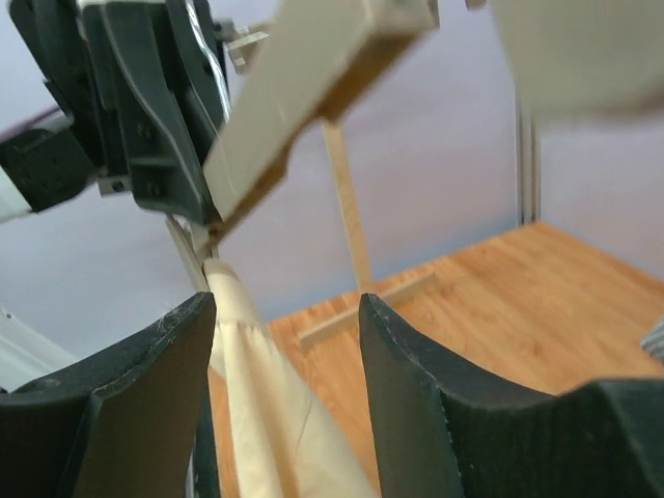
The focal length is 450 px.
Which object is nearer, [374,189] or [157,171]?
[157,171]

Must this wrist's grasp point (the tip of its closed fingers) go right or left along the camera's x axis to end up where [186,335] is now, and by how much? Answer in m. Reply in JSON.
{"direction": "left", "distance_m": 0.022}

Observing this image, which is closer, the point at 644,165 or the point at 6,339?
the point at 6,339

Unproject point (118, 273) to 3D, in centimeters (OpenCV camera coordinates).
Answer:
(-36.6, 4.2, 74.2)

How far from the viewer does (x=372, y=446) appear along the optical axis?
1.818ft

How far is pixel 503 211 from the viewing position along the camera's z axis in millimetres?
924

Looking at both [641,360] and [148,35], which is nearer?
[148,35]

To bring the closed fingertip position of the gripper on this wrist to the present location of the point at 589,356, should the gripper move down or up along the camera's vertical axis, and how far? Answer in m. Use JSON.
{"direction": "down", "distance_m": 0.123}

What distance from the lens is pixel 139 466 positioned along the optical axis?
3.20 inches

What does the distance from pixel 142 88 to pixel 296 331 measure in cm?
62.0

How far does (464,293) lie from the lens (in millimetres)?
774

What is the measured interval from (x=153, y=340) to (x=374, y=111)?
0.716m

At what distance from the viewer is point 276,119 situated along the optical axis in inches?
4.41

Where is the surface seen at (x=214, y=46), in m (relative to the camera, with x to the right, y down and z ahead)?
(-0.059, -0.102, 0.219)

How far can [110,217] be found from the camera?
0.700 meters

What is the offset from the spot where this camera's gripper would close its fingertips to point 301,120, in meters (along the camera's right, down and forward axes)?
(0.008, -0.048, -0.045)

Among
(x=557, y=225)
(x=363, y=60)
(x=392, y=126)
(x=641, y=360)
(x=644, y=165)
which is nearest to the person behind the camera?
(x=363, y=60)

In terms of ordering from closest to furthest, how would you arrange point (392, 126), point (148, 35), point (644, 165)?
point (148, 35) < point (644, 165) < point (392, 126)

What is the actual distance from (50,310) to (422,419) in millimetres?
832

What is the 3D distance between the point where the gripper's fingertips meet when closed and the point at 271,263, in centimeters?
67.8

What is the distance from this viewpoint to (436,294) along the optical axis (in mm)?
790

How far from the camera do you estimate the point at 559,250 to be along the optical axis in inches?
32.29

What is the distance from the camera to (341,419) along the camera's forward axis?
23.53 inches

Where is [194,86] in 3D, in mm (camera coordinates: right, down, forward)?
(-65, -76, 205)

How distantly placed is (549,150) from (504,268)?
233 millimetres

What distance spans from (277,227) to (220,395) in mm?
298

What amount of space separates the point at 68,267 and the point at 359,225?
0.485m
